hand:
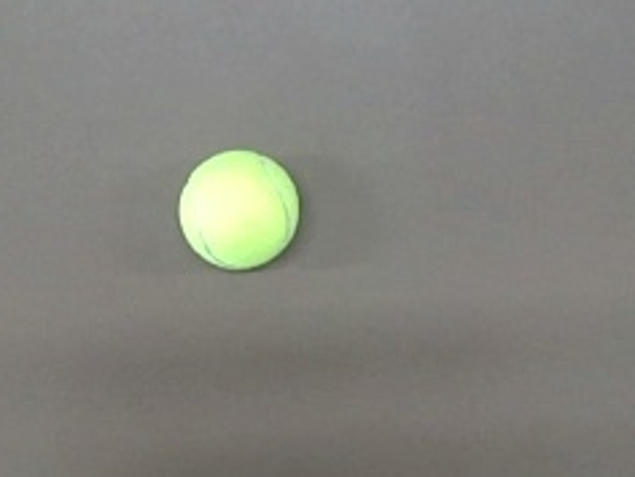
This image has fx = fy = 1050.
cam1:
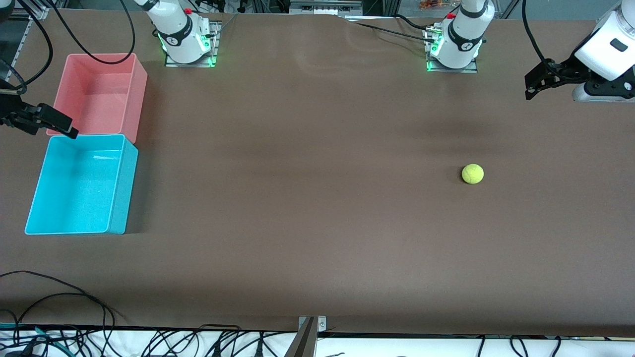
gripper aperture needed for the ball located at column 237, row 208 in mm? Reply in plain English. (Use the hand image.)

Probably around 69 mm.

